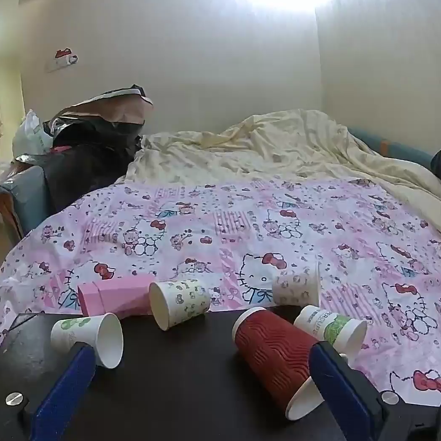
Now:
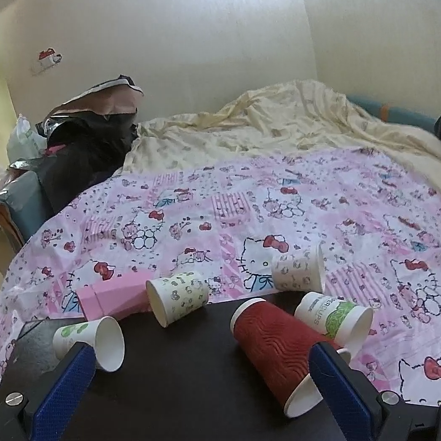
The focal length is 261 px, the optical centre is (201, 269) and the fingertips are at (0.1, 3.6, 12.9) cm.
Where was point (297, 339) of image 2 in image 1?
[299, 344]
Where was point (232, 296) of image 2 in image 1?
[230, 307]
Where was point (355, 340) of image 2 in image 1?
[350, 351]
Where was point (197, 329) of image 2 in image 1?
[197, 335]
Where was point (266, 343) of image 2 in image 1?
[270, 346]
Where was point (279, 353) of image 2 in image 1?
[283, 356]
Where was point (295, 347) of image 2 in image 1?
[298, 351]
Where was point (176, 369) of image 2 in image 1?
[174, 371]
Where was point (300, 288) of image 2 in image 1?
[298, 303]
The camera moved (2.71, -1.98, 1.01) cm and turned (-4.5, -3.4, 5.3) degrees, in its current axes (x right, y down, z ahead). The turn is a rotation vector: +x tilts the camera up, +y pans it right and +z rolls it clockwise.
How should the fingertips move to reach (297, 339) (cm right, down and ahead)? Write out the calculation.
In image 1: (299, 344)
Lens distortion: large, but it mostly cancels out here
Without the rotation = (299, 344) rotated by (4.5, 3.4, -5.3) degrees = (321, 314)
Disparity in y = 314 - 339 = -25 px
Pixels from centre = 314 - 269 = 45 px
Depth = (focal length × move down - pixels from centre × move ahead) / disparity = (261 × (-1.98) - 45 × 1.01) / (-25) = (-516.78 - 45.45) / (-25) = -562.23 / (-25) = 22.5 cm
Right of the camera ≈ 8.9 cm
Down from the camera ≈ 6.5 cm
Offset = (right, down, depth) - fingertips = (8.9, 6.5, 22.5) - (0.1, 3.6, 12.9) = (8.8, 2.9, 9.6) cm
Between the fingers? no
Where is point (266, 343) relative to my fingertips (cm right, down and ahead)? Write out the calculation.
In image 1: (270, 346)
Lens distortion: small
Without the rotation = (270, 346) rotated by (4.5, 3.4, -5.3) degrees = (291, 318)
Disparity in x = 291 - 266 = 25 px
Pixels from centre = 291 - 201 = 90 px
Depth = (focal length × move right - pixels from centre × move ahead) / disparity = (261 × 2.71 - 90 × 1.01) / 25 = (707.31 - 90.9) / 25 = 616.41 / 25 = 24.7 cm
Right of the camera ≈ 6.5 cm
Down from the camera ≈ 7.3 cm
Offset = (right, down, depth) - fingertips = (6.5, 7.3, 24.7) - (0.1, 3.6, 12.9) = (6.4, 3.7, 11.8) cm
Between the fingers? no
